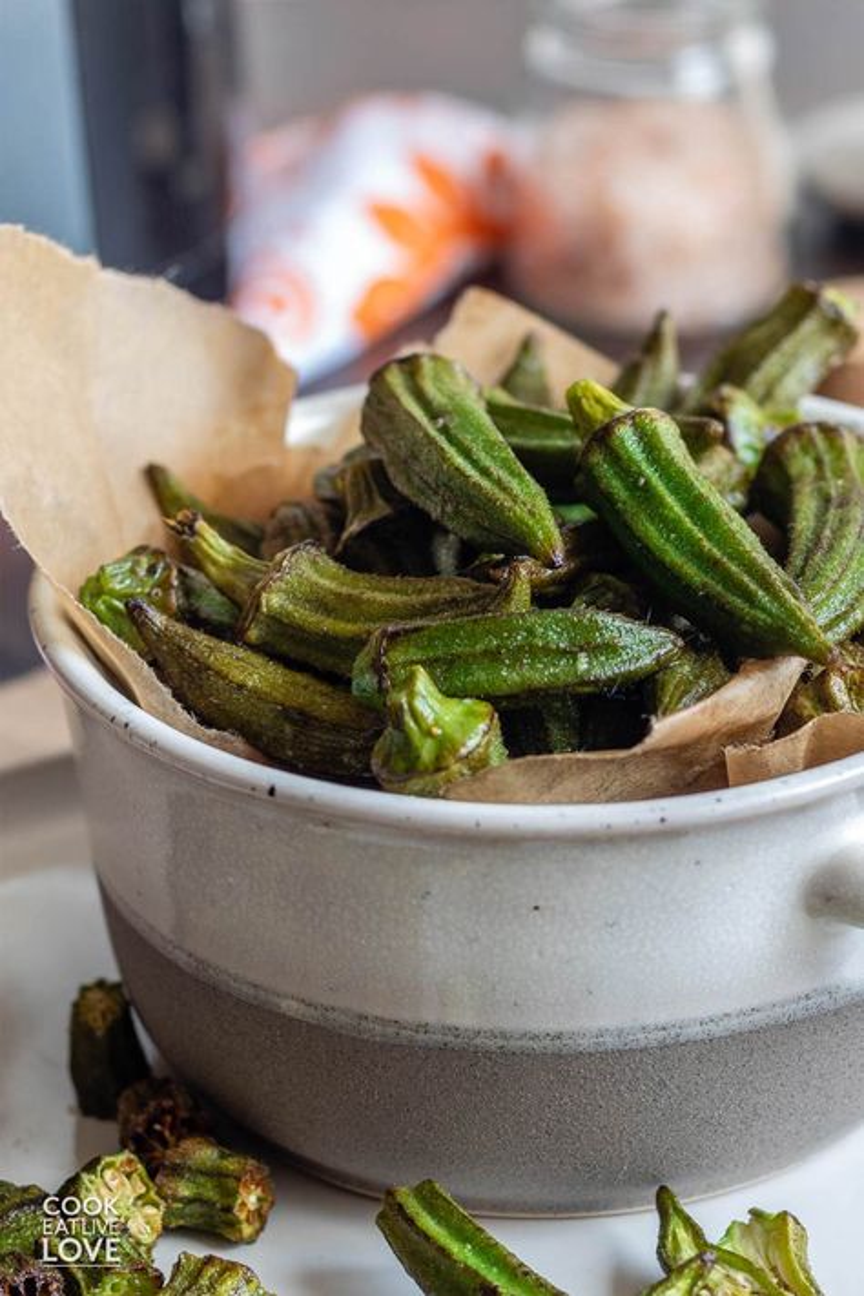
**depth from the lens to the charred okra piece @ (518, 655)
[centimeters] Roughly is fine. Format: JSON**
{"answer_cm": 48}

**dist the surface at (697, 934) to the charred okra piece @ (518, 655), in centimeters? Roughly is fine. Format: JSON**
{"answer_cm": 5}

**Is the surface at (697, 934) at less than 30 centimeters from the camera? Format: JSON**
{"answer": false}

